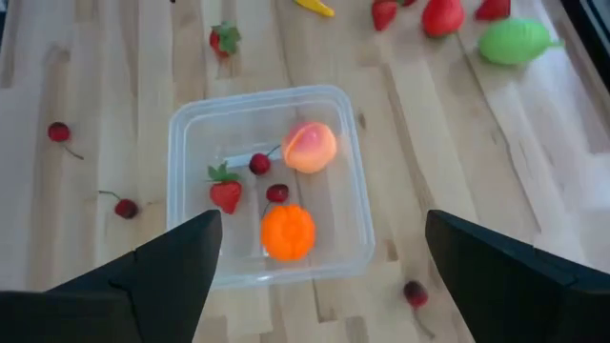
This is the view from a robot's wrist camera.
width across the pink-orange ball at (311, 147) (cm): 5.3
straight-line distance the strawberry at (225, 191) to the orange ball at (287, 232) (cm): 8.0
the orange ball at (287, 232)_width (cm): 4.9
